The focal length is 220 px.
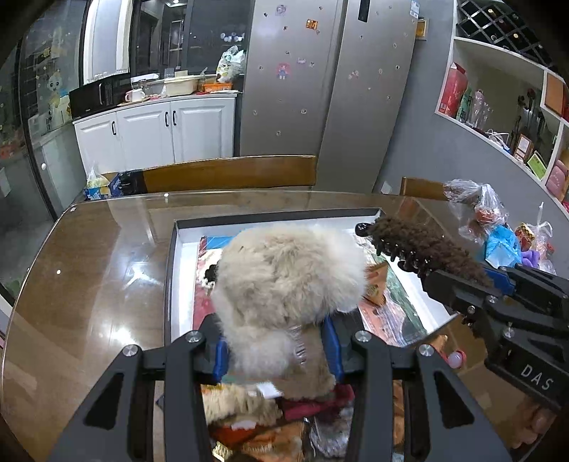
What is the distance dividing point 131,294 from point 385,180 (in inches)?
58.43

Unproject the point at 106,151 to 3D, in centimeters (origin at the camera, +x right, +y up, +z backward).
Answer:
(-131.3, 66.1, -118.9)

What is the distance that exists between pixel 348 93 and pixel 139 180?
3.465 ft

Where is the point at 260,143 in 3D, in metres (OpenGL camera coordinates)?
(-0.094, 0.502, -1.075)

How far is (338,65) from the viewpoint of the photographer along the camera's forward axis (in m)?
0.806

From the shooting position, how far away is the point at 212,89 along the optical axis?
1.227 metres

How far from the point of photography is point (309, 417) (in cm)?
14.1

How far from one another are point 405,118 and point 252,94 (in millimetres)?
897

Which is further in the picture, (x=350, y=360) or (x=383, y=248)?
(x=383, y=248)

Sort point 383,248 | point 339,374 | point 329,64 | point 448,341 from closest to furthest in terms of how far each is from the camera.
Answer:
point 339,374 < point 383,248 < point 448,341 < point 329,64

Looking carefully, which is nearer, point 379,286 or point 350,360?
point 350,360

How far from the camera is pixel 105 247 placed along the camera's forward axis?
0.256 metres

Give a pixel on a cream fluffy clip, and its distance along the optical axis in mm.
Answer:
(284, 277), 82 mm

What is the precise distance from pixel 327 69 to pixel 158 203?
3.325ft

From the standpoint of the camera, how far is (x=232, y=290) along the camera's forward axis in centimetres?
8.0

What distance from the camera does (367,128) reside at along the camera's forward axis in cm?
107.3

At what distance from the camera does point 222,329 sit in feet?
0.262

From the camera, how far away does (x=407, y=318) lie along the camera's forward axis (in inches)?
8.58
